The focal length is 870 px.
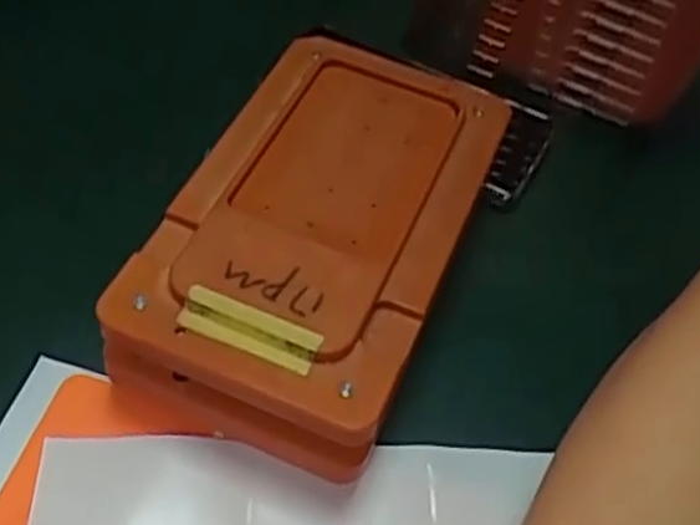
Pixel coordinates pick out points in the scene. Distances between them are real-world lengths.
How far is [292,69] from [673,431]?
0.240 m

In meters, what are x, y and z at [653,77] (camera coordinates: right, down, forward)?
(0.171, -0.104, 0.503)

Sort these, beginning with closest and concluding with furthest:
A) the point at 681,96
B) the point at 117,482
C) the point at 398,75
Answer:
the point at 117,482 → the point at 398,75 → the point at 681,96

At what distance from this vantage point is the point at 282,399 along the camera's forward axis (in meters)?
0.316

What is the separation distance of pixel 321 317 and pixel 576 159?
242 mm

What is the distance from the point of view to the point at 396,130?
0.399 m

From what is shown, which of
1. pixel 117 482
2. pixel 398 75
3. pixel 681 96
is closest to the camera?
pixel 117 482

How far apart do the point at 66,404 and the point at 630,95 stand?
358mm

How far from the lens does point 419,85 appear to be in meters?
0.421

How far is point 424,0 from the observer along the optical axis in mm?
575

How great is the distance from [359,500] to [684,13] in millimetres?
316

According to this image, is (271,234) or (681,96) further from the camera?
(681,96)

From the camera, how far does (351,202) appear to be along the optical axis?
1.232 ft

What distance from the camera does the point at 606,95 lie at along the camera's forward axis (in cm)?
52.6

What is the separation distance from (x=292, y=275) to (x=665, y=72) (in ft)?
0.926

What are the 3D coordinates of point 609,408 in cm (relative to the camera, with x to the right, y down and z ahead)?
(8.9, 5.0, 30.3)

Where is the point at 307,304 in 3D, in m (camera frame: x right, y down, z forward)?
(-0.016, 0.016, 0.330)

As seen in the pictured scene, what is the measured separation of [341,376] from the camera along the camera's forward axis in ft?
1.055

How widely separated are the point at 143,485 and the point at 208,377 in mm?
59

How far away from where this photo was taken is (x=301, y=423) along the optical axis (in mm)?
317

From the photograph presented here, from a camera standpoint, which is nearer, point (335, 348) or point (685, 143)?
point (335, 348)

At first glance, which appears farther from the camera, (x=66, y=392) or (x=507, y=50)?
(x=507, y=50)

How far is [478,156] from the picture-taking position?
412mm
